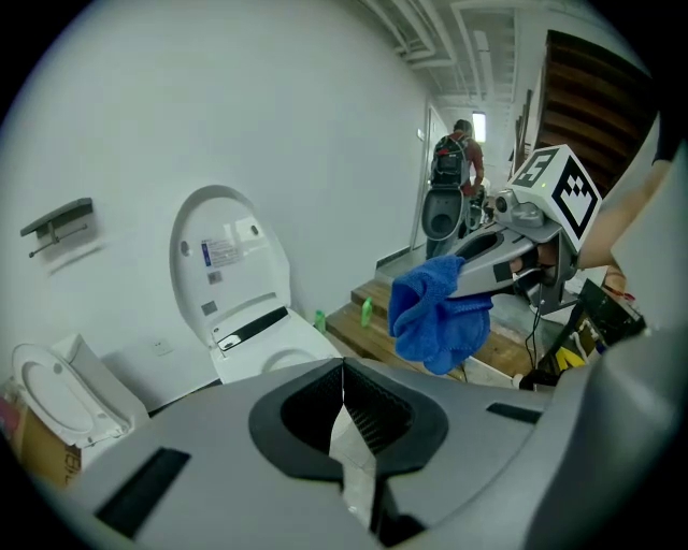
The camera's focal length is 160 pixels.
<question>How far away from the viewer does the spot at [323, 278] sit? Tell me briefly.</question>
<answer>Around 1103mm.</answer>
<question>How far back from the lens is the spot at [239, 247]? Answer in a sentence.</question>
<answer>It's roughly 565mm from the lens.</answer>
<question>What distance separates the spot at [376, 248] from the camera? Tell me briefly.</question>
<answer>Roughly 1489mm.</answer>
